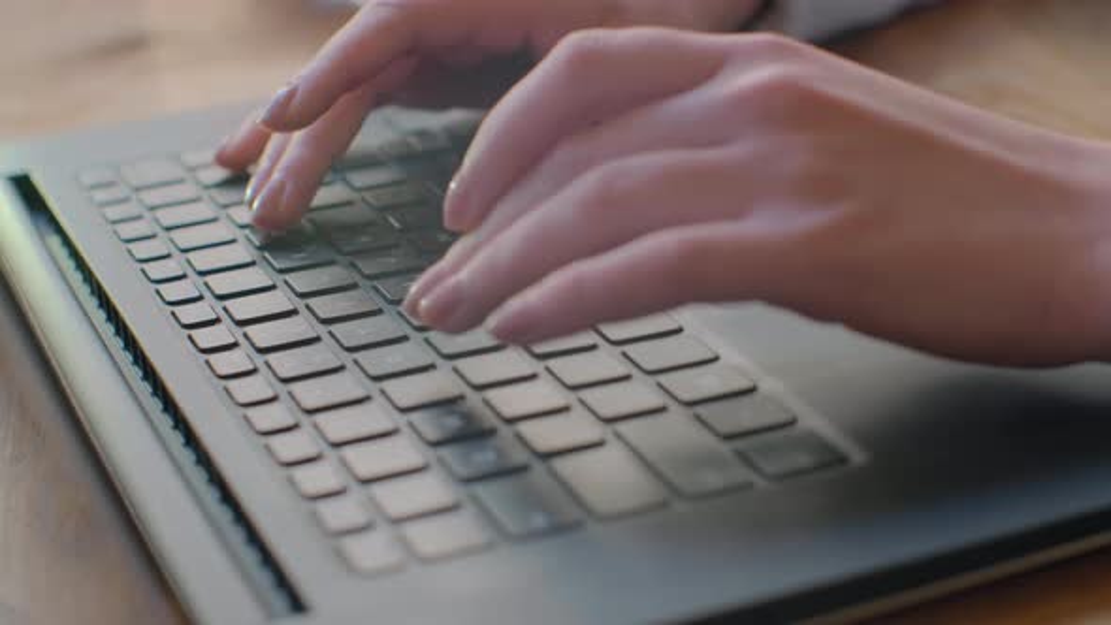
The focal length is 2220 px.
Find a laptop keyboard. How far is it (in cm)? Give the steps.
Location: (424, 388)
Edges: (80, 179), (848, 462)
Size in the image = √((848 - 80)² + (462 - 179)²) = 818 px
Physical size ≈ 20.2 cm
Distance from the camera = focal length · physical size / size in the image = 2220 · 20.2 / 818 = 54.8 cm
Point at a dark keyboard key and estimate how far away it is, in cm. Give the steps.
Location: (686, 456)
Edges: (622, 424), (746, 486)
Size in the image = √((746 - 622)² + (486 - 424)²) = 139 px
Physical size ≈ 3.2 cm
Distance from the camera = focal length · physical size / size in the image = 2220 · 3.2 / 139 = 51.1 cm
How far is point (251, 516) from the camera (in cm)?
49.9
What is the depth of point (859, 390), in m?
0.546
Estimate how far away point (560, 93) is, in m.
0.562
